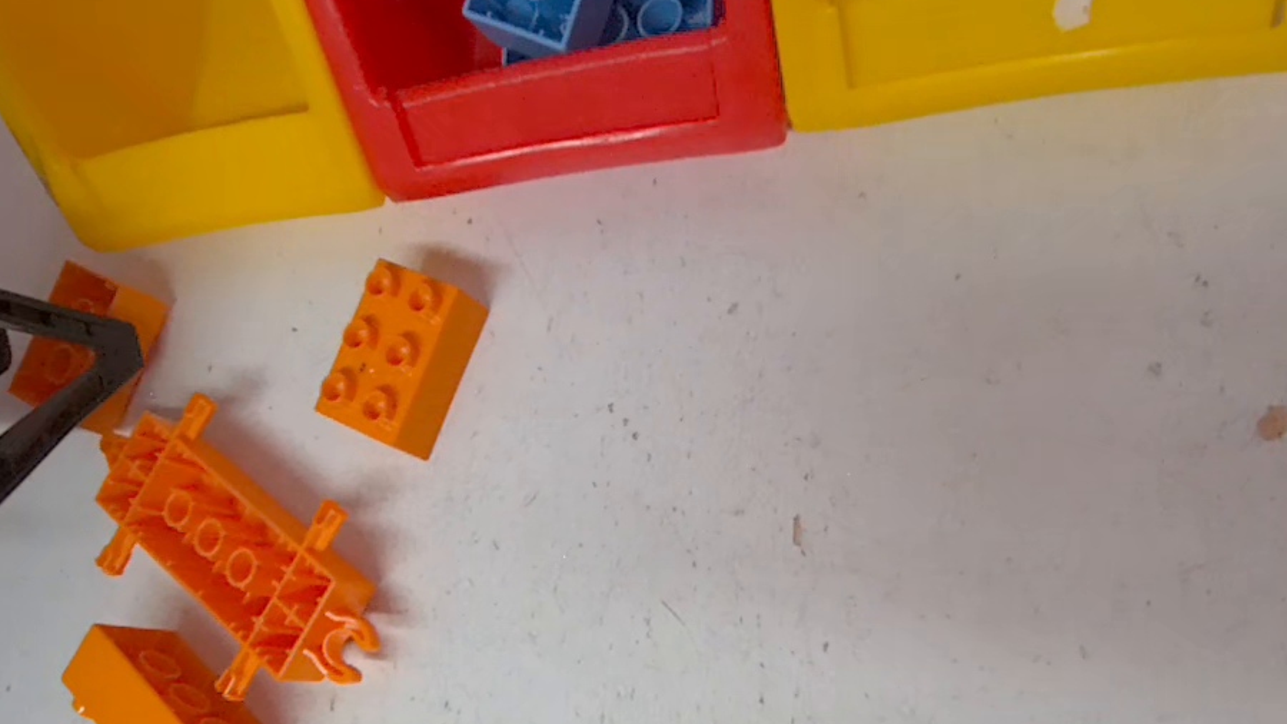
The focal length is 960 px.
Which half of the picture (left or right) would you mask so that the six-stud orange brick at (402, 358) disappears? left
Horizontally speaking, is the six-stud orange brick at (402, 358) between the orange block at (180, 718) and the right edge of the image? yes
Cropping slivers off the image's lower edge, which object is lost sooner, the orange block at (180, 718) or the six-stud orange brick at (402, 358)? the orange block
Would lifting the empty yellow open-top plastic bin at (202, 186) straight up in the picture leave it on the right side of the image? no
